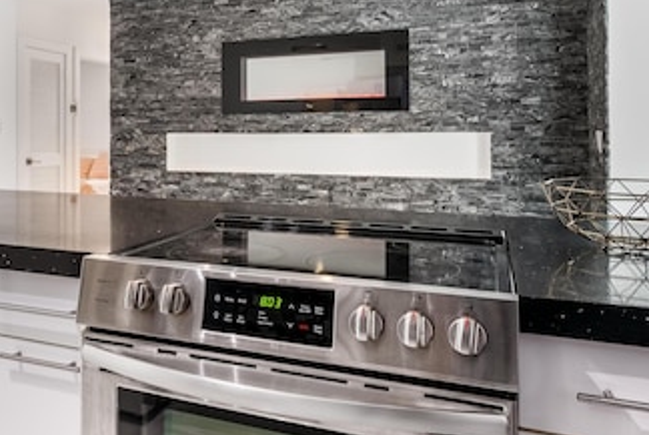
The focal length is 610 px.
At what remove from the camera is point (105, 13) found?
20.1 feet

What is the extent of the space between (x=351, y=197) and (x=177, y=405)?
3.62 m

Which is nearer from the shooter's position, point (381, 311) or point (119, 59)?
point (381, 311)

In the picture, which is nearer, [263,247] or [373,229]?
[263,247]

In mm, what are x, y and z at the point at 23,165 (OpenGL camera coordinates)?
(-2856, 485, -5378)

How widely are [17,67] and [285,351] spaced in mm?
5306

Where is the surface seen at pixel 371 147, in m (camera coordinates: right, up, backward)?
(0.32, 0.53, -4.62)

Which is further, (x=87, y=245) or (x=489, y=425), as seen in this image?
(x=87, y=245)

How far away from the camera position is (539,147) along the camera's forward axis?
14.2 feet

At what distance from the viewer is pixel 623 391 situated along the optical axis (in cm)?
100

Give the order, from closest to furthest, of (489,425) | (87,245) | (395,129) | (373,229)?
(489,425)
(87,245)
(373,229)
(395,129)

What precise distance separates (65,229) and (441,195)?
3376 mm

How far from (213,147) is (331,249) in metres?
3.79

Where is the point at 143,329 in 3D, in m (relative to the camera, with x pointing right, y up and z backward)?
(-0.33, -0.20, -1.10)

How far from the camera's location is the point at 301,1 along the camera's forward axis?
464cm

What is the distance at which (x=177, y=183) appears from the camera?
5.07m

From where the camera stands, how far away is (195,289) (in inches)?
42.2

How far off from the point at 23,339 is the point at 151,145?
4.03 metres

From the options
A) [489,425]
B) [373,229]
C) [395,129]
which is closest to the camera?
[489,425]

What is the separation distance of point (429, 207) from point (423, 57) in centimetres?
107

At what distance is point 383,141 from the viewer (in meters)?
4.60

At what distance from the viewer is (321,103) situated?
184 inches

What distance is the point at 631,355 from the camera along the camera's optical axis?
989 mm
